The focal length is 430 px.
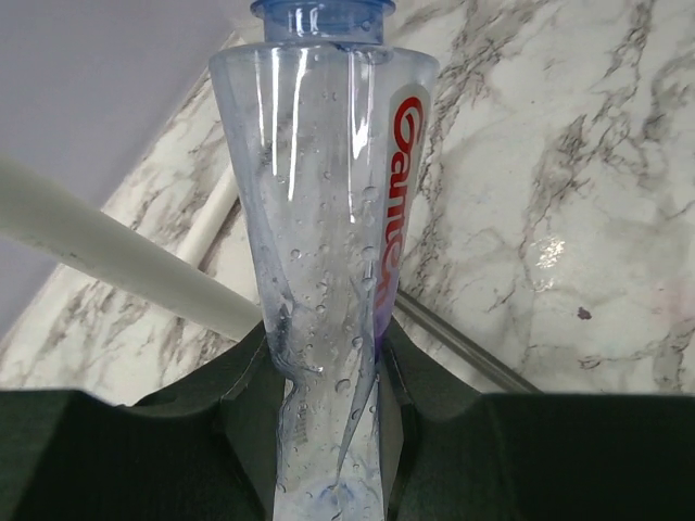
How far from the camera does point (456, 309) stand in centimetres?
32.6

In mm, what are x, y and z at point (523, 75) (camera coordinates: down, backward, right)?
(-175, -388, 159)

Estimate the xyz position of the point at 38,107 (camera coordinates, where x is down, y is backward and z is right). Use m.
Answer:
(-0.186, -0.495, -0.367)

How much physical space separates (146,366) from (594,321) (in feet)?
1.330

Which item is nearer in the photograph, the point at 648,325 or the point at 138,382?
the point at 648,325

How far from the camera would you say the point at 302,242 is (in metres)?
0.096

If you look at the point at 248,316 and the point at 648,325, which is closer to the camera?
the point at 248,316

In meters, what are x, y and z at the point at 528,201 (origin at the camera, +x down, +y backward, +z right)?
(-0.051, -0.338, 0.141)

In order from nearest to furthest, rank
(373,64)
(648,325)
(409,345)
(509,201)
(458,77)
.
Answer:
(373,64)
(409,345)
(648,325)
(509,201)
(458,77)

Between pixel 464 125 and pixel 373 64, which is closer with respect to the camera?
pixel 373 64

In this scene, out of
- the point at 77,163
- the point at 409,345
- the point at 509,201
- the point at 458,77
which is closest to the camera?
the point at 409,345

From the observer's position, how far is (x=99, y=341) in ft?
1.553

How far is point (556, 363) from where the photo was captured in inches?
11.18

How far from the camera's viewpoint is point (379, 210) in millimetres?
95

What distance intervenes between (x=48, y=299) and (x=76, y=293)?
0.055m

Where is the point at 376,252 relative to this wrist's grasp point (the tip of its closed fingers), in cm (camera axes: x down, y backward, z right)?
(-2.2, 5.0, 1.3)

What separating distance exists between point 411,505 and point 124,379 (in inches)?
17.53

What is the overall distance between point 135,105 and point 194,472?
63.2 centimetres

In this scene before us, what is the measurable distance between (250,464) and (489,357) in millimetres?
223

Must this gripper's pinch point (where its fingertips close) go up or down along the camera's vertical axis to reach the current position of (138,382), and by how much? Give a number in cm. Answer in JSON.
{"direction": "down", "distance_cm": 9.9}

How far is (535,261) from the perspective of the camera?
0.316 meters

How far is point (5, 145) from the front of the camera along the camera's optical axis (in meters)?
0.485

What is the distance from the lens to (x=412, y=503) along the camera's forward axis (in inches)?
2.73

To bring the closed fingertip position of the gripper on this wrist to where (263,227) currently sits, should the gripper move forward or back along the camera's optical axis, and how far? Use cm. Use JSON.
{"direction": "back", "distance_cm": 5.1}

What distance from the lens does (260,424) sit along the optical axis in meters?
0.098

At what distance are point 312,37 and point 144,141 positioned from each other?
602 millimetres

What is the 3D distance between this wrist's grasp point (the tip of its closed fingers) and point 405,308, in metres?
0.175
